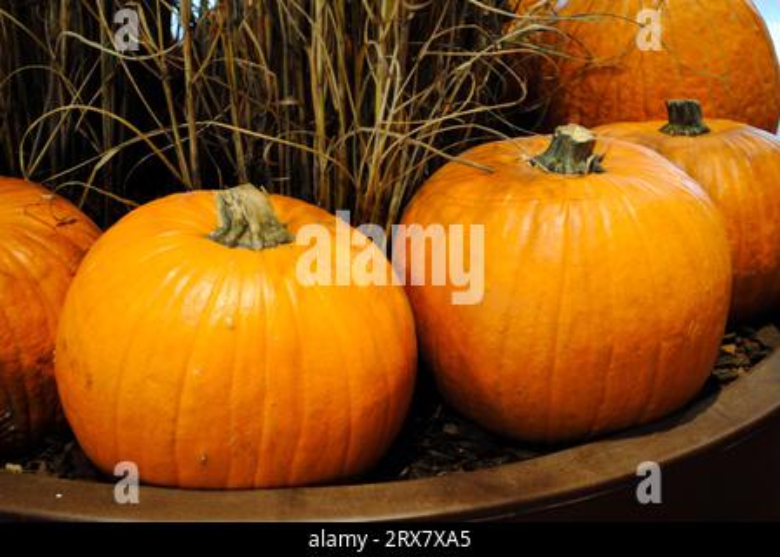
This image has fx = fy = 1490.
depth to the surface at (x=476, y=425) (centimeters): 125.7
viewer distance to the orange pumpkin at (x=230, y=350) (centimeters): 107.0
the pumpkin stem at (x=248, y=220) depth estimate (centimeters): 112.0
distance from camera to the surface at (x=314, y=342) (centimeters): 109.0
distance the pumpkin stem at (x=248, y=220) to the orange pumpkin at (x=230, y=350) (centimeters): 10.8
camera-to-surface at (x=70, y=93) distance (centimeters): 133.3
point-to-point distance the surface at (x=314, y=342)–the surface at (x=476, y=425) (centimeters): 22.4
